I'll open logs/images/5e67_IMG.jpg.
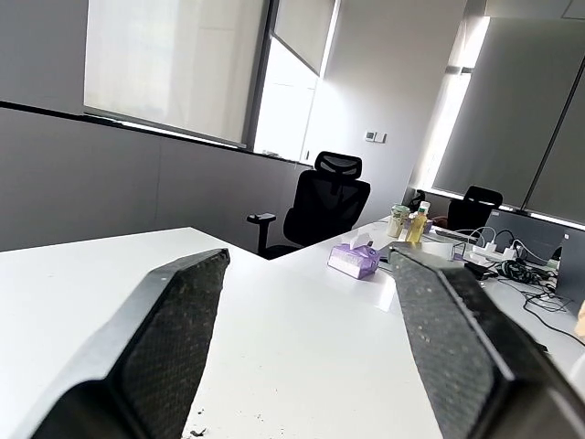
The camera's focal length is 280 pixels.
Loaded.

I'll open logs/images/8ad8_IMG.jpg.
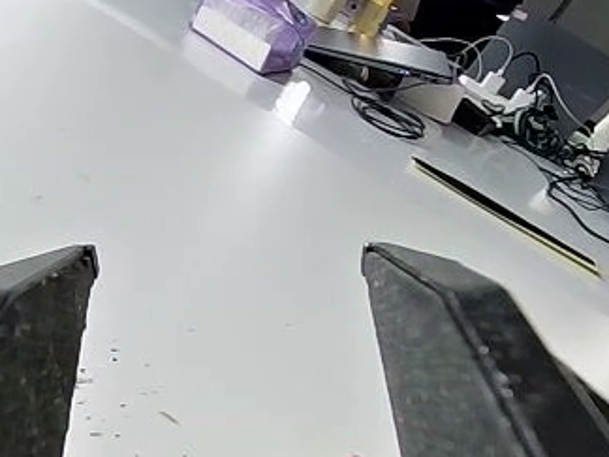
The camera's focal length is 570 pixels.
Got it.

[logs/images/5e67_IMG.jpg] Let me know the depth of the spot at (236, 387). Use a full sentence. The range from the camera to the spot at (236, 387) is 30.7 centimeters.
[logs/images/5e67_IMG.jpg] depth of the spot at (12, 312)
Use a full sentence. The distance from the camera to the spot at (12, 312) is 33.2 centimeters.
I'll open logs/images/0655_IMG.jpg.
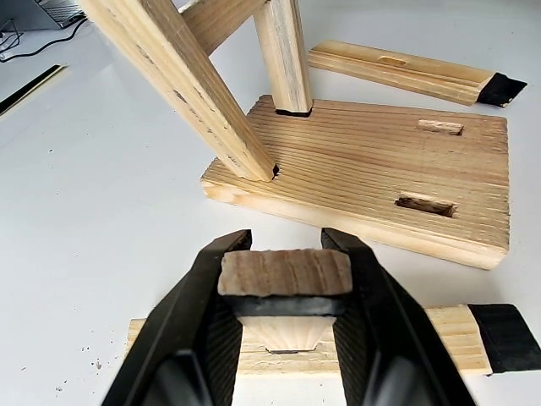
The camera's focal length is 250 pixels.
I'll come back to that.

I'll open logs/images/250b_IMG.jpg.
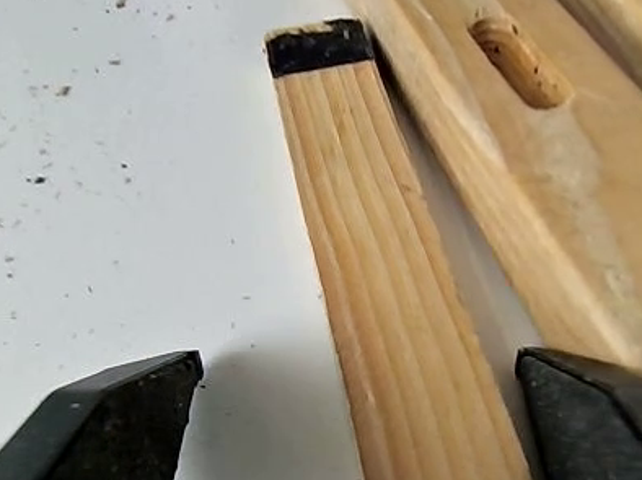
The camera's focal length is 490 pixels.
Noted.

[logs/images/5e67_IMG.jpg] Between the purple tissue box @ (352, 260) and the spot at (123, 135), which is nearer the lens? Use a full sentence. Of the spot at (123, 135) and the purple tissue box @ (352, 260), the shallower in depth is the purple tissue box @ (352, 260).
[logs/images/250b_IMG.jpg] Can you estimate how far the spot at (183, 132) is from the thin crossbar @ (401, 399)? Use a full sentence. The straight-line distance between the thin crossbar @ (401, 399) and the spot at (183, 132) is 8.8 centimeters.
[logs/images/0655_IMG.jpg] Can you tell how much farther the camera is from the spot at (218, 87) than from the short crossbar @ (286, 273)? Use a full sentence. Subtracting the depth of the short crossbar @ (286, 273) from that of the spot at (218, 87) gives 7.8 centimeters.
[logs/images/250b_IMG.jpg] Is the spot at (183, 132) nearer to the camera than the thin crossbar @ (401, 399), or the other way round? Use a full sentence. For the thin crossbar @ (401, 399) versus the spot at (183, 132), closer to the camera is the thin crossbar @ (401, 399).
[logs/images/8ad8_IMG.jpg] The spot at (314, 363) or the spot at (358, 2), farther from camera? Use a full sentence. Of the spot at (314, 363) and the spot at (358, 2), the more distant from the viewpoint is the spot at (358, 2).
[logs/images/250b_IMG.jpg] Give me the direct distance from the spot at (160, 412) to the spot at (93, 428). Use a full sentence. The straight-line distance between the spot at (160, 412) and the spot at (93, 428) is 1.6 centimeters.
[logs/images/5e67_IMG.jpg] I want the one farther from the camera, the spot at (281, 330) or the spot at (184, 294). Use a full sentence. In terms of distance to the camera, between the spot at (281, 330) and the spot at (184, 294) the larger belongs to the spot at (281, 330).
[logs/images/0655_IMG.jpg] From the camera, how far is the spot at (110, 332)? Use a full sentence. From the look of it, the spot at (110, 332) is 17.5 centimeters from the camera.
